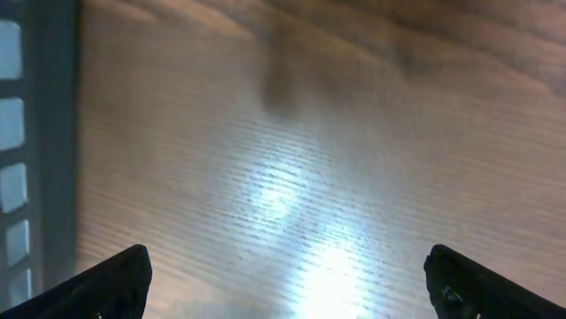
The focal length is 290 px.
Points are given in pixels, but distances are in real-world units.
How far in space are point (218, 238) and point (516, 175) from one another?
190 mm

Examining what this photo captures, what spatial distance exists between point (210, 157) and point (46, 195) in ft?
0.344

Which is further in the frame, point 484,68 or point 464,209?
point 464,209

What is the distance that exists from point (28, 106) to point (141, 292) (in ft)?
0.415

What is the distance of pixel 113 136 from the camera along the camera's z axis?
0.192 meters

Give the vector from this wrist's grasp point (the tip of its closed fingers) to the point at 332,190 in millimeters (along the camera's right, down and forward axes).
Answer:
(31, -15, 86)

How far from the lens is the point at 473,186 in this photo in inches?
6.62

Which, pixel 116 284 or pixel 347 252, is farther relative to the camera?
pixel 347 252

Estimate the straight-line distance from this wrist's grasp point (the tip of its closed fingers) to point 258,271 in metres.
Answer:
0.122

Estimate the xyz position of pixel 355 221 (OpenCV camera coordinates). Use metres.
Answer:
(0.046, 0.039, 0.185)

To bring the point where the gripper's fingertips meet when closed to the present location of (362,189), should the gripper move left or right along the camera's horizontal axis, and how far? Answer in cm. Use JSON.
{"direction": "right", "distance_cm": 4.9}

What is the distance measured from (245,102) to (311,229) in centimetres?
9.2

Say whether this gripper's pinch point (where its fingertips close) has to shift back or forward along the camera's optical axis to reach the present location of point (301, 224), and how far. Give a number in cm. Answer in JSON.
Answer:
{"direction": "forward", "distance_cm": 9.5}

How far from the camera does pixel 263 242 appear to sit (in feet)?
0.651

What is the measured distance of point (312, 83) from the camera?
0.541 feet

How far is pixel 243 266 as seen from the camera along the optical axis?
0.207m

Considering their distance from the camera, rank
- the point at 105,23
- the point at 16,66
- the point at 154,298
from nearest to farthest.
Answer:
the point at 16,66, the point at 105,23, the point at 154,298

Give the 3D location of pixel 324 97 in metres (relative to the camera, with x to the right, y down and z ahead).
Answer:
(0.023, -0.036, 0.166)

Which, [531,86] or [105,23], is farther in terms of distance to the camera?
[105,23]

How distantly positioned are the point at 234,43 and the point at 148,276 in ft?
0.417

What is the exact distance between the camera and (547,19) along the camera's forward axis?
0.141 m

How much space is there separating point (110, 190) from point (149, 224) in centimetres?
3.6

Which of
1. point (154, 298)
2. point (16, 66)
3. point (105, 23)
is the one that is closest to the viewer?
point (16, 66)

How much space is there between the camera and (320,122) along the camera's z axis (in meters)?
0.170

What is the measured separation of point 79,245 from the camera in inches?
8.77

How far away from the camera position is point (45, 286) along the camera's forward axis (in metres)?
0.197

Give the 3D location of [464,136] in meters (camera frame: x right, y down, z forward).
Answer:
(0.102, -0.013, 0.161)
